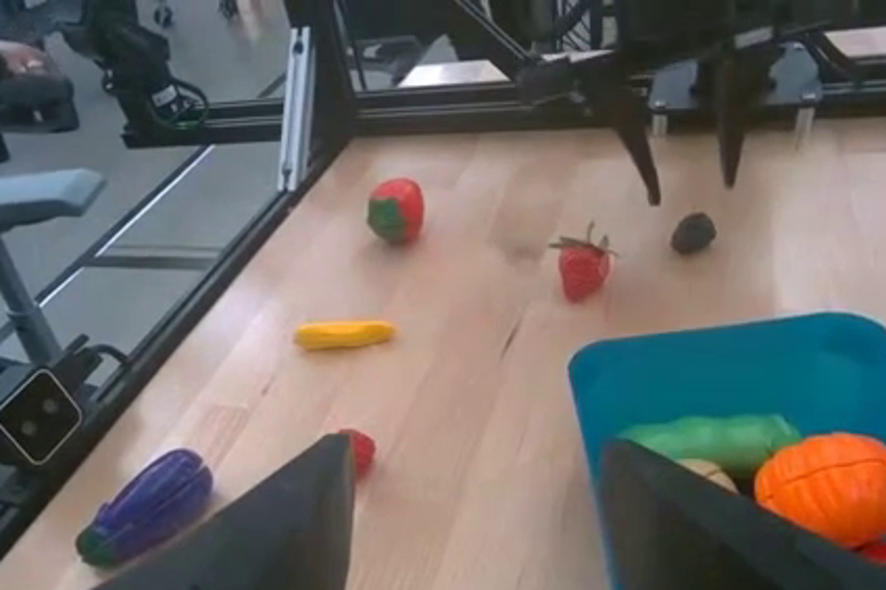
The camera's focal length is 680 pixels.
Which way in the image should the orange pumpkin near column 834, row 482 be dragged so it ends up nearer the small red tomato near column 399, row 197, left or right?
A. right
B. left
B
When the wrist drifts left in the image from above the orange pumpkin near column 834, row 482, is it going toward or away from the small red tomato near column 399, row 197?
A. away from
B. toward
B
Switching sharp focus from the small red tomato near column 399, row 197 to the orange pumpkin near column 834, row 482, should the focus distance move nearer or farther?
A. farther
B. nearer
B
